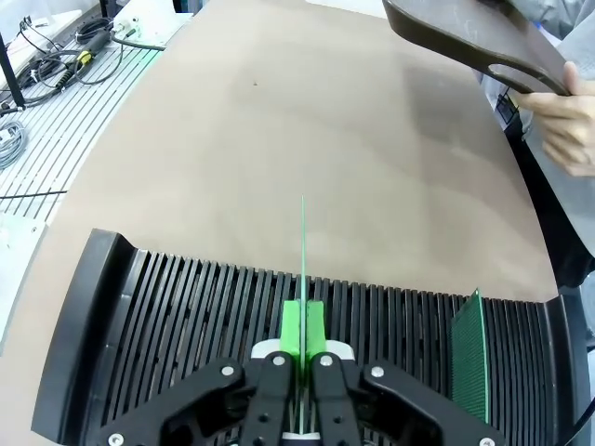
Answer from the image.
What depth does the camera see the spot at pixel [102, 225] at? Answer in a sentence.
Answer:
The camera is separated from the spot at pixel [102, 225] by 30.5 centimeters.
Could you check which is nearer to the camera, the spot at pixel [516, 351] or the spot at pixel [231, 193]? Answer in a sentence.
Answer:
Measured from the camera, the closer of the spot at pixel [516, 351] and the spot at pixel [231, 193] is the spot at pixel [516, 351].
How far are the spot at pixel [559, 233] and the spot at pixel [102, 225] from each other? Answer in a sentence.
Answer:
A straight line from the spot at pixel [559, 233] to the spot at pixel [102, 225] would be 63.2 centimeters long.
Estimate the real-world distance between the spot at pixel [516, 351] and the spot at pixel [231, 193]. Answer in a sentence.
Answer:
The distance separating the spot at pixel [516, 351] and the spot at pixel [231, 193] is roughly 32.7 centimeters.
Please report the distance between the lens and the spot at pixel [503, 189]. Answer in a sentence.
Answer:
The spot at pixel [503, 189] sits 39.2 centimeters from the camera.
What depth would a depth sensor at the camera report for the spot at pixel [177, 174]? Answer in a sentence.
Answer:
The range from the camera to the spot at pixel [177, 174] is 34.8 centimeters.
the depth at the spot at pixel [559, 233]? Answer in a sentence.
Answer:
The camera sees the spot at pixel [559, 233] at a depth of 41.6 centimeters.
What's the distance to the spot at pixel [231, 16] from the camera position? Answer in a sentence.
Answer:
The estimated depth of the spot at pixel [231, 16] from the camera is 58.6 centimeters.
